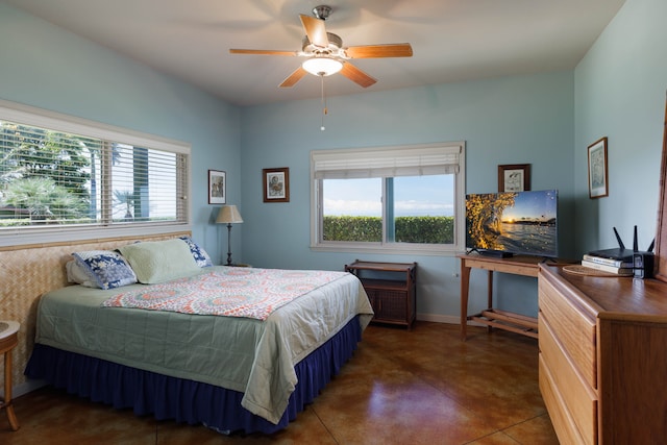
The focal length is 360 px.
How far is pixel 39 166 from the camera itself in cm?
267

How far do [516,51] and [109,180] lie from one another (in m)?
3.75

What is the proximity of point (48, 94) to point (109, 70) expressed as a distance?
610 mm

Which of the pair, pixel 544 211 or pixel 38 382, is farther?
pixel 544 211

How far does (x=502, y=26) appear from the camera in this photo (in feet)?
9.06

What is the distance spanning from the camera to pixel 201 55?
3.29m

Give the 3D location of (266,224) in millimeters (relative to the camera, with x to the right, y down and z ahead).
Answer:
(-896, 28, 4859)

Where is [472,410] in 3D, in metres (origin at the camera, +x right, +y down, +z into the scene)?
(0.90, 1.21, 2.35)

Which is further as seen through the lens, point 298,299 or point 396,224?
point 396,224

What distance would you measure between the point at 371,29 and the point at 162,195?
258cm

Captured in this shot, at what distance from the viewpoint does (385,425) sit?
85.9 inches

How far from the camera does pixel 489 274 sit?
12.6ft

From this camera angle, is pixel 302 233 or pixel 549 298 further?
pixel 302 233

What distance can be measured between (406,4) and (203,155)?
280 centimetres

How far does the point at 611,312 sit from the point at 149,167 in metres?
3.74

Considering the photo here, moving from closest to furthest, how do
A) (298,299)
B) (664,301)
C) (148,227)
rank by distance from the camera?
(664,301), (298,299), (148,227)

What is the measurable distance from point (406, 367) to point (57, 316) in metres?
2.60

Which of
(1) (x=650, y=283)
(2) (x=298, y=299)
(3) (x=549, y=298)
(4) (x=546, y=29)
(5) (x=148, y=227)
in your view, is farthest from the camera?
(5) (x=148, y=227)

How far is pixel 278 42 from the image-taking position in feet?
9.84

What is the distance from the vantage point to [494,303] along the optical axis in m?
3.94

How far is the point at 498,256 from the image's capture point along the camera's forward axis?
132 inches

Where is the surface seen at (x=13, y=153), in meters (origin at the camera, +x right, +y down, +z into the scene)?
(-2.22, -0.48, 2.52)

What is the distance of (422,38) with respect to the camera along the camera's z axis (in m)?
2.94
